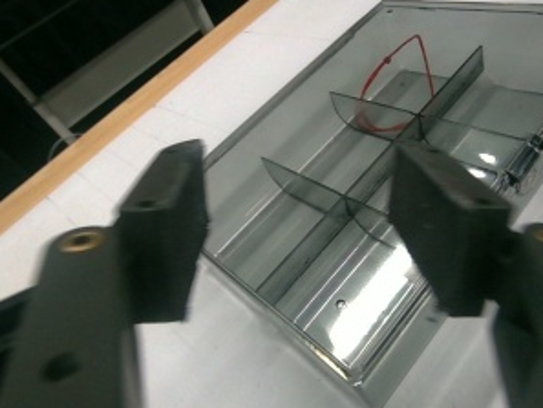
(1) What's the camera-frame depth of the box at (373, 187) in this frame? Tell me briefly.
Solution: Close to 19.4 cm.
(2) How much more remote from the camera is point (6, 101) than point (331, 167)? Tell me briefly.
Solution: Approximately 112.4 cm.
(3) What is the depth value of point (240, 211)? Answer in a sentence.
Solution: The depth is 21.9 cm.
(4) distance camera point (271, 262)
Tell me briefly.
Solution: Maybe 20.2 cm.
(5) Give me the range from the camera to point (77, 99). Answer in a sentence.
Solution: The depth is 151.3 cm.
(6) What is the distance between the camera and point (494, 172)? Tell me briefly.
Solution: Approximately 18.6 cm.
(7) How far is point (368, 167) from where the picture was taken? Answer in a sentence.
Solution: It's 20.1 cm away.
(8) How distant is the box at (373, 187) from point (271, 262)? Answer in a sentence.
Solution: It comes to 6.3 cm.
